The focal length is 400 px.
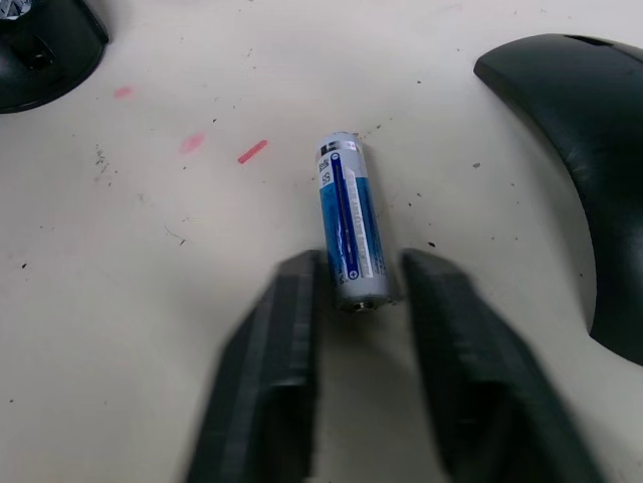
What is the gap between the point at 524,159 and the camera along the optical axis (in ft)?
0.40

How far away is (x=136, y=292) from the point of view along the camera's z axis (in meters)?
0.10

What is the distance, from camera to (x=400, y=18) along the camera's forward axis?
0.15 metres

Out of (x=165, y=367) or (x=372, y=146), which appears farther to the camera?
(x=372, y=146)

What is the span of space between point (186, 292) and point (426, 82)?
0.11 metres

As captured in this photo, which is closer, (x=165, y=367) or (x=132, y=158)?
(x=165, y=367)

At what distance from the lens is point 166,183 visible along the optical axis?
0.398ft

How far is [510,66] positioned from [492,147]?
0.083 feet

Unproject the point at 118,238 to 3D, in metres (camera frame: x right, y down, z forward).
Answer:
(-0.058, 0.000, 0.113)

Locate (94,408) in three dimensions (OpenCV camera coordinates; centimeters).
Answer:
(-5.3, 4.0, 9.2)

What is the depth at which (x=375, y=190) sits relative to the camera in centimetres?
11.8

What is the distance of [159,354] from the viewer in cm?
9.7

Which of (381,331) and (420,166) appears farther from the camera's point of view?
(420,166)

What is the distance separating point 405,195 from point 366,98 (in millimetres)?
41

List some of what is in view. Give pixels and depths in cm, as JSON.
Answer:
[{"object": "battery", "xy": [351, 220], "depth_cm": 9.8}]

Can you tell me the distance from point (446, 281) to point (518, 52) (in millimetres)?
88

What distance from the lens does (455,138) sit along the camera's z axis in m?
0.13

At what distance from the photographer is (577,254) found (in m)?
0.10
